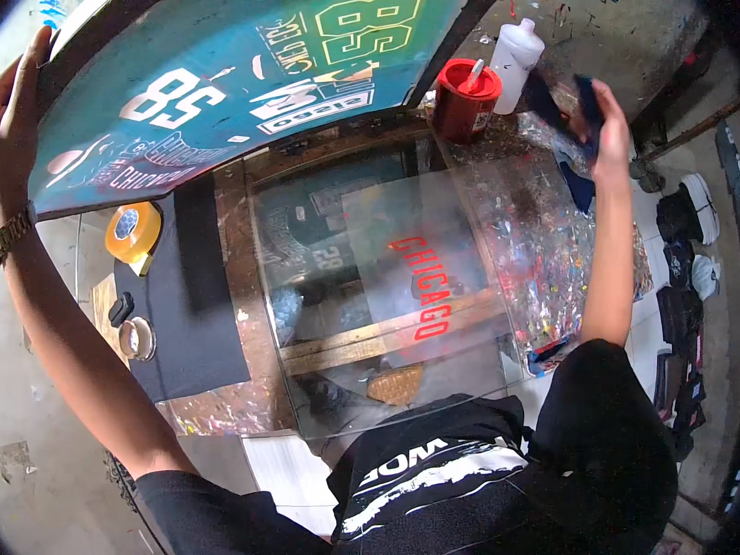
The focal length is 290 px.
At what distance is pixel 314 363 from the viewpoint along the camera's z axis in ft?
1.515

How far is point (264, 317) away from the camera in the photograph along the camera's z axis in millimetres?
474

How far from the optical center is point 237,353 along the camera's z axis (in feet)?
1.532

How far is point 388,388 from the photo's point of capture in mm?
621

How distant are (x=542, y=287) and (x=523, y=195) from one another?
17.7 centimetres

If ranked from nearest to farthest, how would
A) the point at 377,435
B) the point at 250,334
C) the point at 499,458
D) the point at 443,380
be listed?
the point at 499,458 → the point at 377,435 → the point at 250,334 → the point at 443,380

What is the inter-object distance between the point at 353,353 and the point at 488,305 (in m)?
0.240

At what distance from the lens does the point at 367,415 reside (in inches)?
21.58

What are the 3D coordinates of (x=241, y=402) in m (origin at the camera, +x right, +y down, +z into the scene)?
(-0.237, 0.233, 0.457)

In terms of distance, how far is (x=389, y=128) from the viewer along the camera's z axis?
531 millimetres

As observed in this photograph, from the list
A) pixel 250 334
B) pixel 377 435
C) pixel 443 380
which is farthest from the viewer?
pixel 443 380

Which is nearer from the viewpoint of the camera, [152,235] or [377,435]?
[377,435]

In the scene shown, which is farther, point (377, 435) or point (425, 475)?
point (377, 435)

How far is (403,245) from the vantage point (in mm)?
472

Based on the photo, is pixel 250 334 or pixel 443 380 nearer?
pixel 250 334

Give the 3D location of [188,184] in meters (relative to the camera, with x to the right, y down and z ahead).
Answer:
(-0.405, -0.212, 0.523)

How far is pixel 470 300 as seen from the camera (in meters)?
0.464

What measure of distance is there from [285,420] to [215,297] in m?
0.263

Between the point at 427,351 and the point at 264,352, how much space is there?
279 millimetres

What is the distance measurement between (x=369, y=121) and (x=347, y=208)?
0.233 m

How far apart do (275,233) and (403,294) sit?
40.7 centimetres

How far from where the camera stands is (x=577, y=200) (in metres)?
0.455

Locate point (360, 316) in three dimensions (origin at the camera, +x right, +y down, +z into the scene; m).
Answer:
(-0.016, 0.064, 0.466)
